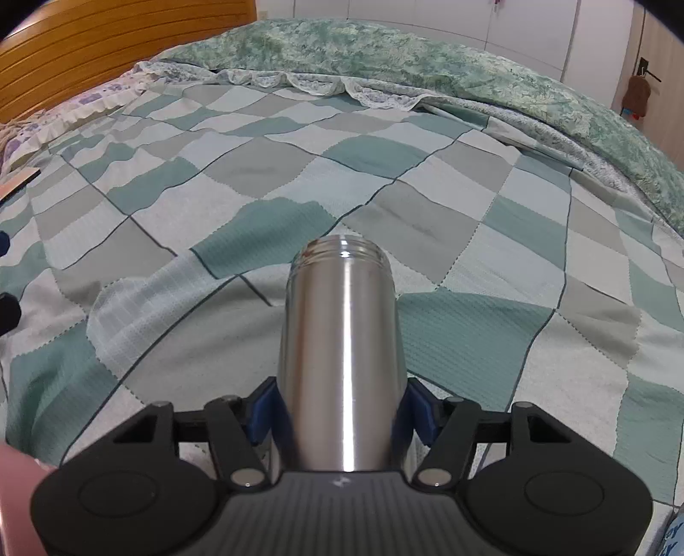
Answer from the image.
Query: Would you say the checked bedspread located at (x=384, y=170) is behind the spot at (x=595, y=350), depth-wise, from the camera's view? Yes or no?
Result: Yes.
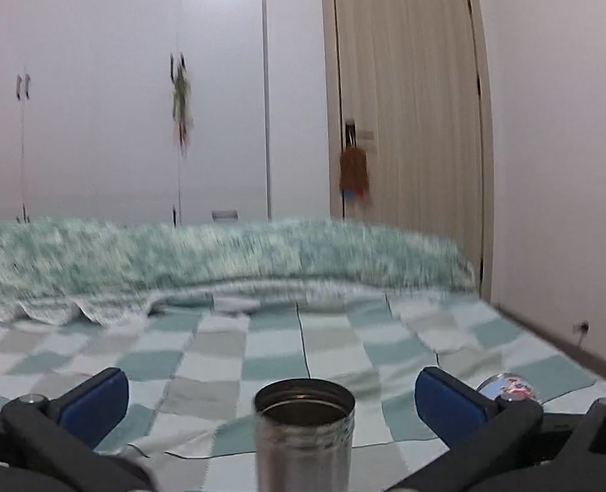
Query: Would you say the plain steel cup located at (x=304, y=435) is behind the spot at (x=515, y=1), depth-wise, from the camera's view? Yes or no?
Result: No.
